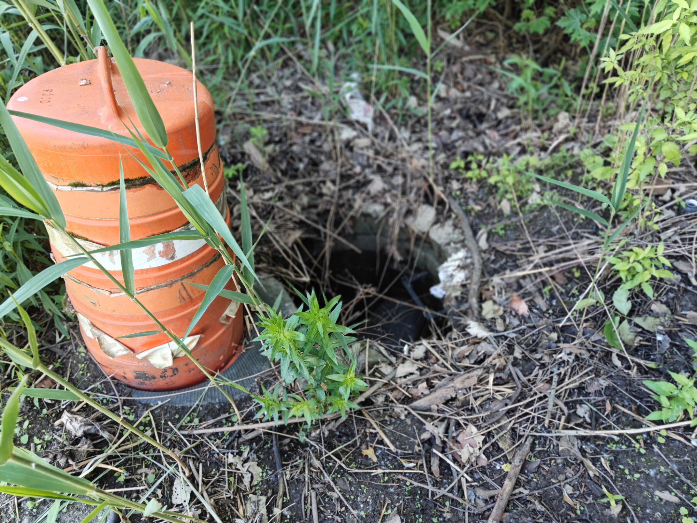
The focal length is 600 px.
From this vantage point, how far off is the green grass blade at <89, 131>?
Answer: roughly 1.10 m
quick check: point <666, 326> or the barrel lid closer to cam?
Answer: the barrel lid
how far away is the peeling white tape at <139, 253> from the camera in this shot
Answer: roughly 1.38 m
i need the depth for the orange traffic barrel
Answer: roughly 1.36 m
